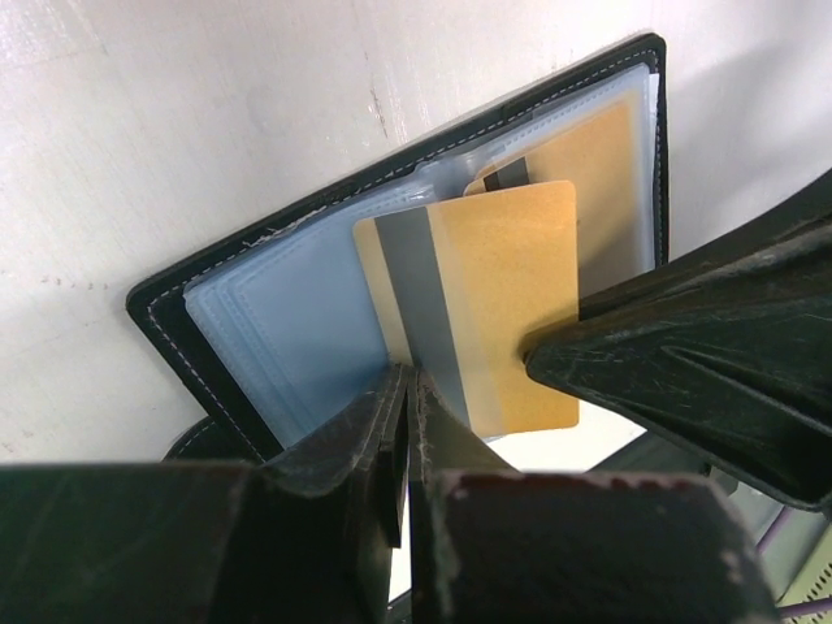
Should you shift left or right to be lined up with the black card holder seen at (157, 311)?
Left.

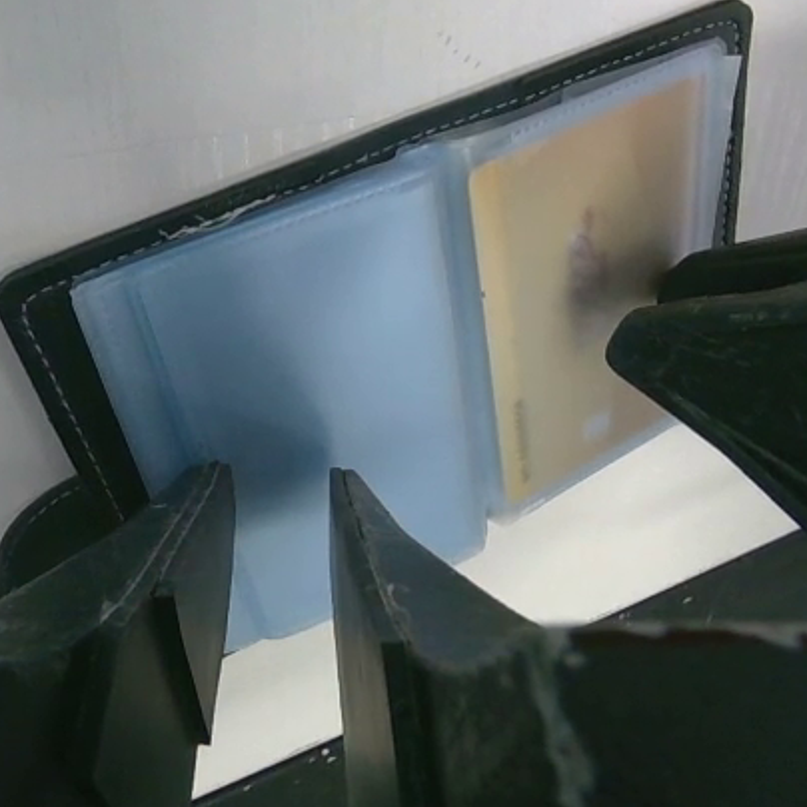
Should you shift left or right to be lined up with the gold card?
Right.

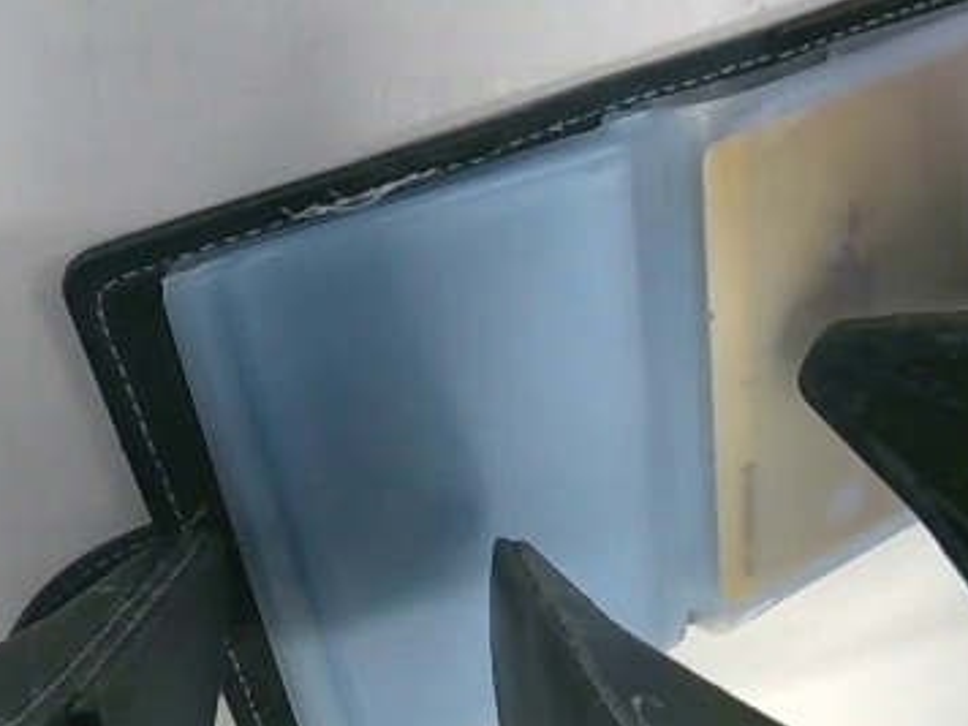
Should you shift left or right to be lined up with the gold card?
Right.

